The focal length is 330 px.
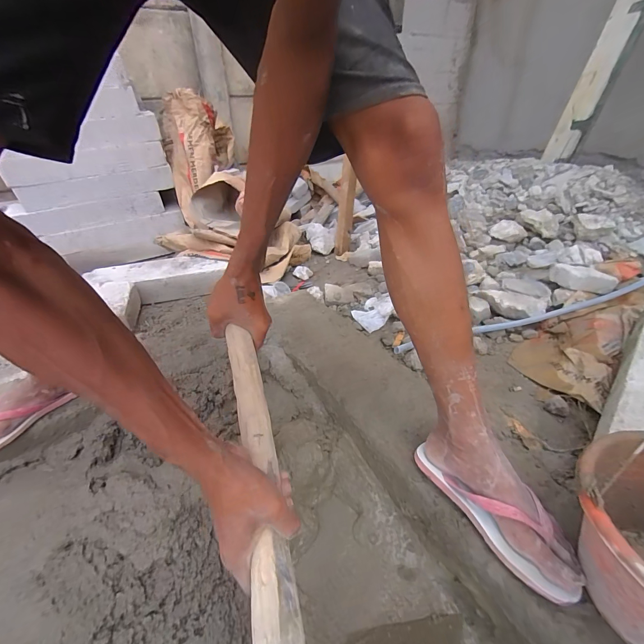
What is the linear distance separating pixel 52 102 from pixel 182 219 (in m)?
1.201

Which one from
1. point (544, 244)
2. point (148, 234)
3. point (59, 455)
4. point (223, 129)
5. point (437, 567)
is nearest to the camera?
point (437, 567)

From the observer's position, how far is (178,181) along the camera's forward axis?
56.45 inches

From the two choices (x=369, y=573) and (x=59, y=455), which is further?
(x=59, y=455)

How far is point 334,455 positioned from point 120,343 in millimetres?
457

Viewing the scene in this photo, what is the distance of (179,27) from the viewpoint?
1.744 meters

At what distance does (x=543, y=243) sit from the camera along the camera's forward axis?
123.2 centimetres

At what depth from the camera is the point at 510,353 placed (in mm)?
874

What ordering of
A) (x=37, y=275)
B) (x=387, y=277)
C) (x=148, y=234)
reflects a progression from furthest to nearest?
(x=148, y=234)
(x=387, y=277)
(x=37, y=275)

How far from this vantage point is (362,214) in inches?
70.13

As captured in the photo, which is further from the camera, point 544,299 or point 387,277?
point 544,299

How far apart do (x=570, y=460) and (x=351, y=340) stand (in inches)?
19.46

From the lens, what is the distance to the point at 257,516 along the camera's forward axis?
0.999 ft

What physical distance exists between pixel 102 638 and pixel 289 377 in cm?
51.7

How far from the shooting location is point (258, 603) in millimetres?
289

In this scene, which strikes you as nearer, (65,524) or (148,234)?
(65,524)

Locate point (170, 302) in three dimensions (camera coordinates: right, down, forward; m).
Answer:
(-0.557, -0.073, 1.200)

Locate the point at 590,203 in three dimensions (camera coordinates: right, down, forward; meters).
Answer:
(1.057, -0.464, 1.281)

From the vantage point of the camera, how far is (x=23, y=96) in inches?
15.25

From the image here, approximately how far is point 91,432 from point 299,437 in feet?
1.445

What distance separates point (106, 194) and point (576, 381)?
1.731m

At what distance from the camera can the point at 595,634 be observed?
36.9 centimetres

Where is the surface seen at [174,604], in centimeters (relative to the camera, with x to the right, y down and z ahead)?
(-21.4, 40.9, 47.2)
